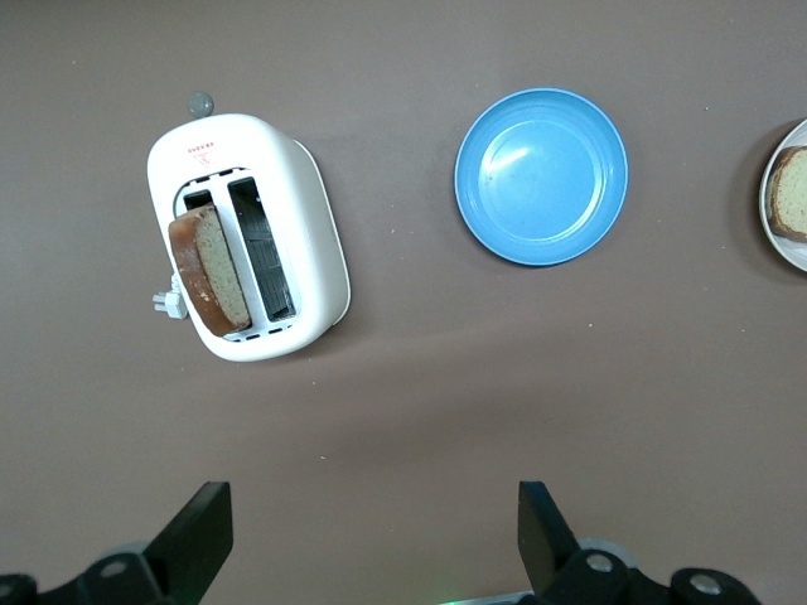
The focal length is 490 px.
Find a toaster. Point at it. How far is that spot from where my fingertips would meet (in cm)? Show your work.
Where the fingertips would meet: at (376, 492), depth ≈ 16.4 cm
Toaster: at (231, 163), depth ≈ 42.4 cm
Forward = object depth - fingertip depth = 42.4 - 16.4 = 26.0 cm
Right of the fingertips ≈ -14.3 cm
Down from the fingertips ≈ -18.8 cm
Distance = √(forward² + right² + down²) = √(26.0² + (-14.3)² + (-18.8)²) = 35.1 cm
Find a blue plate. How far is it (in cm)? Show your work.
Pixel: (542, 160)
Edges: (541, 88), (541, 265)
Span in pixels = 265 - 88 = 177 px
True span ≈ 19.9 cm
Depth = focal length · true span / span in pixels = 490 · 19.9 / 177 = 55.1 cm
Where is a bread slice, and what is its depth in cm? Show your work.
Pixel: (208, 276)
Edges: (188, 211), (227, 333)
Span in pixels = √((227 - 188)² + (333 - 211)²) = 128 px
True span ≈ 10.0 cm
Depth = focal length · true span / span in pixels = 490 · 10.0 / 128 = 38.3 cm
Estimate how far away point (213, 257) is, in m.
0.40
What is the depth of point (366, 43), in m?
0.56
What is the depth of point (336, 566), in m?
0.66
